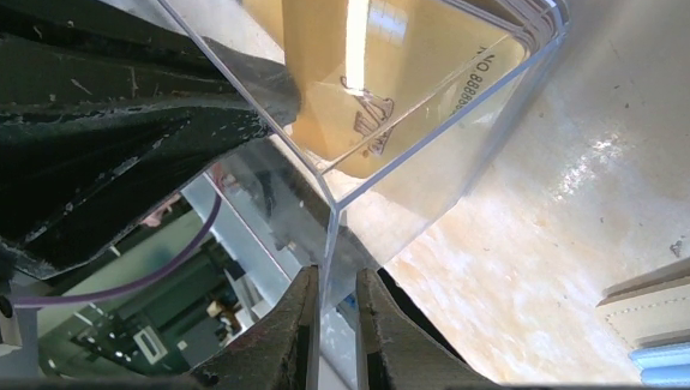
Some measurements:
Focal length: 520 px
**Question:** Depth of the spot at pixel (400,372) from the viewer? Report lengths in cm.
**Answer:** 7.6 cm

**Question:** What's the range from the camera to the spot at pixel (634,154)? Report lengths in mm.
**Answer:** 108 mm

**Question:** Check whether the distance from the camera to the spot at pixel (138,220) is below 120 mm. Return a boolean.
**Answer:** false

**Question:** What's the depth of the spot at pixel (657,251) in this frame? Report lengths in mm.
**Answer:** 119 mm

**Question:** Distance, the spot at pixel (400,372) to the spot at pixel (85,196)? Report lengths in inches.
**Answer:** 3.5 in

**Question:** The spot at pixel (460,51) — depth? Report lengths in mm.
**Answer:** 113 mm

